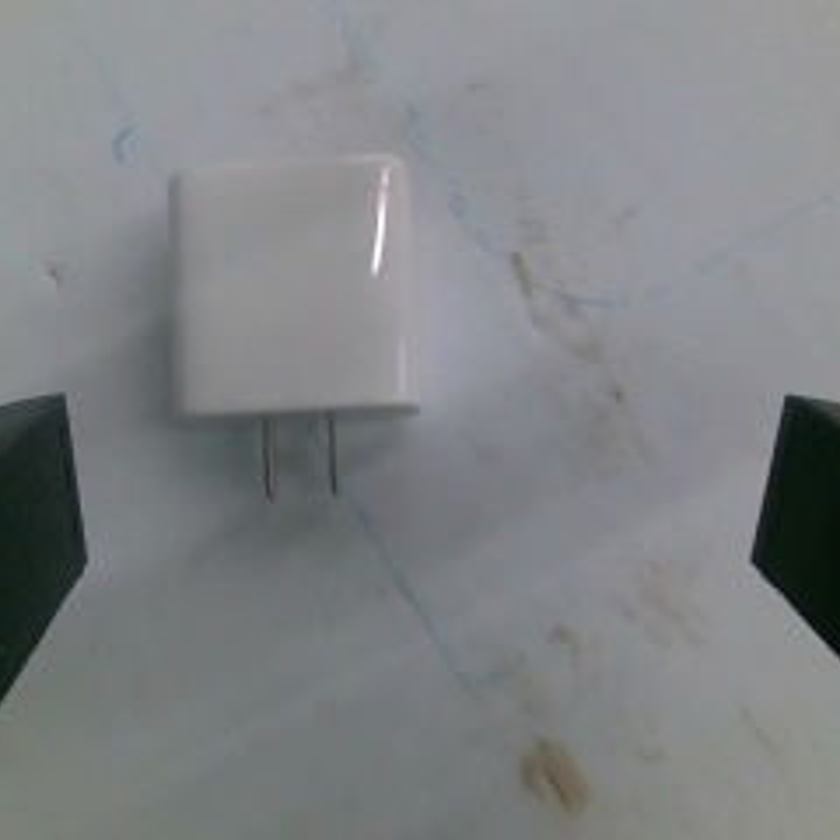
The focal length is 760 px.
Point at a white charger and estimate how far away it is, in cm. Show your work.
Position in the image: (295, 292)
Edges: (174, 330), (412, 321)
Size in the image = √((412 − 174)² + (330 − 321)²) = 238 px
Actual size ≈ 4.4 cm
Depth = focal length × actual size ÷ size in the image = 760 × 4.4 ÷ 238 = 14.1 cm
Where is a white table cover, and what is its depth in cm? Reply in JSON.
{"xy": [747, 194], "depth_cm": 16.6}
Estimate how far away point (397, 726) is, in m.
0.157
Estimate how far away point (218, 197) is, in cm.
14.4
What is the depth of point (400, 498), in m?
0.162
